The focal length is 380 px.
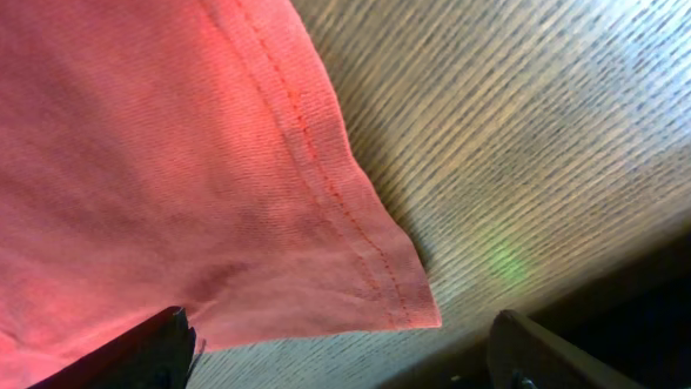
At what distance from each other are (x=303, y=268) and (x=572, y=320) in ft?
0.30

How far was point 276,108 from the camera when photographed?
8.1cm

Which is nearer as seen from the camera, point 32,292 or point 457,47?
point 457,47

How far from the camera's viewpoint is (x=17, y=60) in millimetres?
77

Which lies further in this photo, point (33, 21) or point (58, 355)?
point (58, 355)

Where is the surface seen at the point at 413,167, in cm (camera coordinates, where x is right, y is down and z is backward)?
(1.6, -0.7, -9.2)

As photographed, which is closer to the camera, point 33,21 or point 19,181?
point 33,21

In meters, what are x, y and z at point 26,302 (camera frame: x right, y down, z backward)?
(-0.113, 0.038, -0.132)

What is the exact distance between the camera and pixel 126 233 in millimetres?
108

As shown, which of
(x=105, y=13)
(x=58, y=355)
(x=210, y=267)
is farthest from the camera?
(x=58, y=355)

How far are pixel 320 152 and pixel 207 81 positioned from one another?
0.03 meters

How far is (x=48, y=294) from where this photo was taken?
128 mm

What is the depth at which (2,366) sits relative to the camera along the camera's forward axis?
162mm

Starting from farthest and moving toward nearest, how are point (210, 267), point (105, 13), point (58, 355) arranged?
point (58, 355), point (210, 267), point (105, 13)

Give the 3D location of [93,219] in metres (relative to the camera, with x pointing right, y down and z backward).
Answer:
(-0.070, 0.007, -0.105)

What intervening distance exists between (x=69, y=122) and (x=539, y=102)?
105 mm

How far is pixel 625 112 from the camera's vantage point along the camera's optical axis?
80 millimetres

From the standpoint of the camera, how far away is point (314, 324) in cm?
13.3

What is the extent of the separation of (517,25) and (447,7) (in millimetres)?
14

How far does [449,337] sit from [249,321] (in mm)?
72

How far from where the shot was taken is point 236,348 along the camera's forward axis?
0.15m

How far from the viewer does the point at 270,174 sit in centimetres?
9.2

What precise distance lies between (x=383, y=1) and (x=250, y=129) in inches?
1.52
